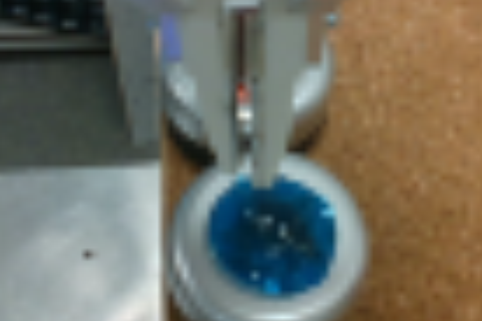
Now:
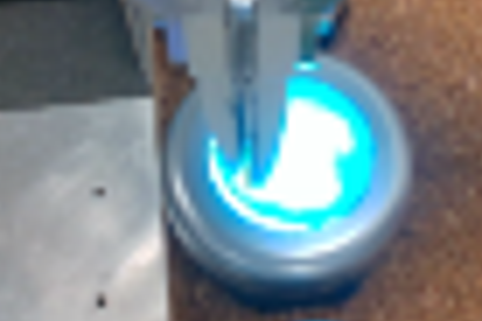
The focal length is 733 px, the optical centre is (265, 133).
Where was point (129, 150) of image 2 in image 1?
[119, 214]
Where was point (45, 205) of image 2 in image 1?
[36, 265]
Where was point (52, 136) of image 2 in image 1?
[47, 198]
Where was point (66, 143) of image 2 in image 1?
[60, 205]
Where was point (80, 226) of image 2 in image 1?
[68, 286]
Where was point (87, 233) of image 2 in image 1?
[74, 293]
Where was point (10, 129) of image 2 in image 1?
[8, 190]
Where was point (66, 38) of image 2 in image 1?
[59, 97]
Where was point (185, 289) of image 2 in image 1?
out of view
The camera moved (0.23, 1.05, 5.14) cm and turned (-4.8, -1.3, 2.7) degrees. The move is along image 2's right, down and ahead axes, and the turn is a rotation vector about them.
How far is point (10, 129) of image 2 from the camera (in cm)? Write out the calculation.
Same point in image 1: (8, 190)
Lens distortion: small
With the camera's turn undone = (8, 190) rotated by (4.8, 1.3, -2.7) degrees = (29, 140)
Shift in x = 29 - 10 = 19 px
Pixels from centre = 29 - 265 = -236 px
Depth = (focal length * move right - pixels from centre * move ahead) / shift = (733 * 0.23 - (-236) * 5.14) / 19 = (168.59 - (-1213.04)) / 19 = 1381.63 / 19 = 72.7 cm
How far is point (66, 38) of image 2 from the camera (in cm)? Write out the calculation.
Same point in image 1: (59, 97)
Lens distortion: small
With the camera's turn undone = (59, 97) rotated by (4.8, 1.3, -2.7) degrees = (73, 45)
Shift in x = 73 - 66 = 7 px, too small to triangulate
Depth ≈ 179.1 cm
